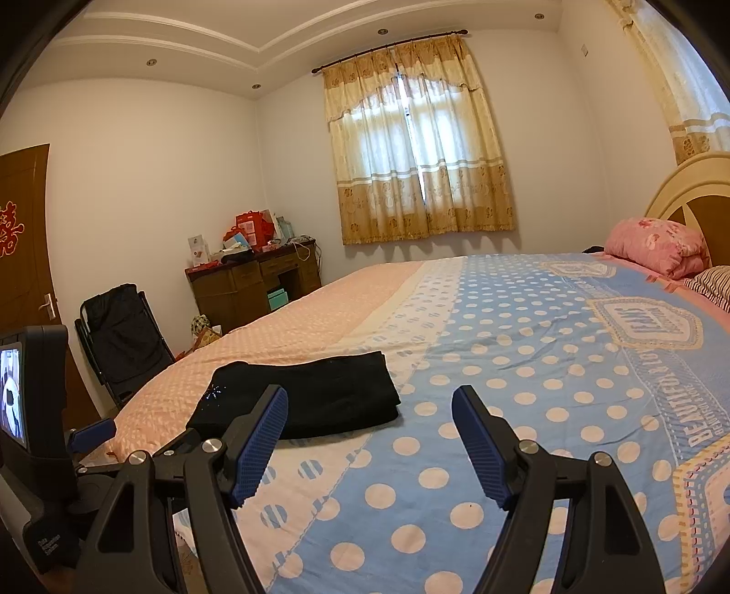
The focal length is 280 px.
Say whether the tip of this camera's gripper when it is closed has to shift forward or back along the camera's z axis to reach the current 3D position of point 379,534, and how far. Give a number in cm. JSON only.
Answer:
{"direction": "forward", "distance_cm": 6.4}

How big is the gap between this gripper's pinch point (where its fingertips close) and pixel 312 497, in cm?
19.5

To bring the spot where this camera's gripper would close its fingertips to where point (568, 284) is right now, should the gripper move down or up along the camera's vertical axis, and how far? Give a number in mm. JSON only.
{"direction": "up", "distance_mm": 132}

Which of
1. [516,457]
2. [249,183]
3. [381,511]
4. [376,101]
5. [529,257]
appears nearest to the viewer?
[516,457]

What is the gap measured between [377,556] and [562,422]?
0.252 metres

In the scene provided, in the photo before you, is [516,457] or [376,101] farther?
[376,101]

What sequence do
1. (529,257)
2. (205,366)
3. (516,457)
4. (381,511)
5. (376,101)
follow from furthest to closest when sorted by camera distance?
(376,101)
(529,257)
(205,366)
(381,511)
(516,457)

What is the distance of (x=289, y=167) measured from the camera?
8.415 feet

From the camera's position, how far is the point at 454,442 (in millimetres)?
283

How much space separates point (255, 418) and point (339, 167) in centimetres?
266.7

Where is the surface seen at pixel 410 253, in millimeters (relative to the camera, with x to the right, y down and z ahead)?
(377, -540, 2442)

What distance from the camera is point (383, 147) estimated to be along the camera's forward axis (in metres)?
2.150

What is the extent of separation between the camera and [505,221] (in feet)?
6.501

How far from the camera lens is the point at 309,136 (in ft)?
7.823

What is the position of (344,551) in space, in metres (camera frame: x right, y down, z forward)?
(-0.021, 0.207, 0.180)

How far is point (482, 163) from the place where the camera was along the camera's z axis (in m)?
1.897

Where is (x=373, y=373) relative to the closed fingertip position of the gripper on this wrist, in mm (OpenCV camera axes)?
(6, 45, 254)

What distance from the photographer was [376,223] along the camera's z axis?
7.859ft

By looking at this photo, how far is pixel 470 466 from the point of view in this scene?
0.806 ft

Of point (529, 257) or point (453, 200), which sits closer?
point (529, 257)

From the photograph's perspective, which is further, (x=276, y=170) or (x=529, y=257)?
(x=276, y=170)

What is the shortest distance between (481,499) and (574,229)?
2.384 meters

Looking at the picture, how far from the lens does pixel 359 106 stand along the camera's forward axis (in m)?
2.074

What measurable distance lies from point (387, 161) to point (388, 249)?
80.2 centimetres

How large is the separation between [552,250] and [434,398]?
2.201 meters

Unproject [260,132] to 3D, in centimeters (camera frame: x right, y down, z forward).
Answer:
(-122.7, -207.1, 253.9)

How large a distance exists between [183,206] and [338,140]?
151.7cm
